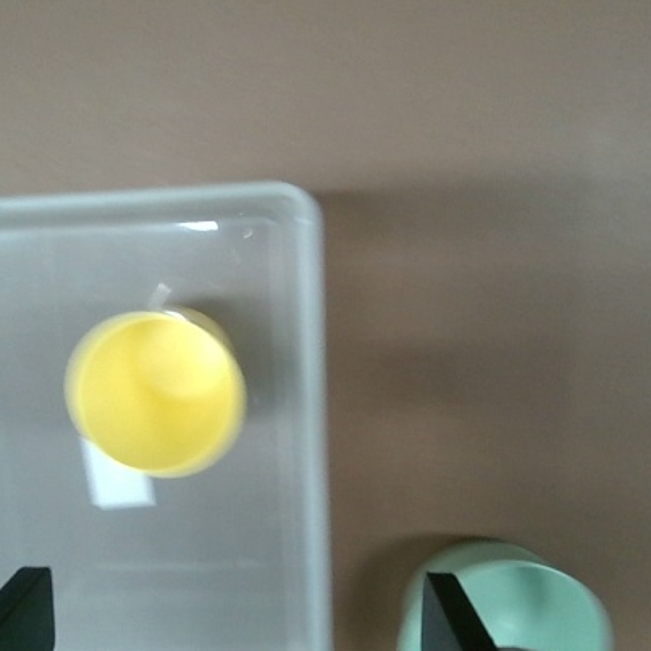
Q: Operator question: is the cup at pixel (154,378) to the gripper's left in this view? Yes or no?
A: Yes
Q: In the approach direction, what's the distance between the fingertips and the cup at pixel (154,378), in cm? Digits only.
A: 20.3
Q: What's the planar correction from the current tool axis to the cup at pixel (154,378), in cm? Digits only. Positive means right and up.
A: (-6.3, 4.0)
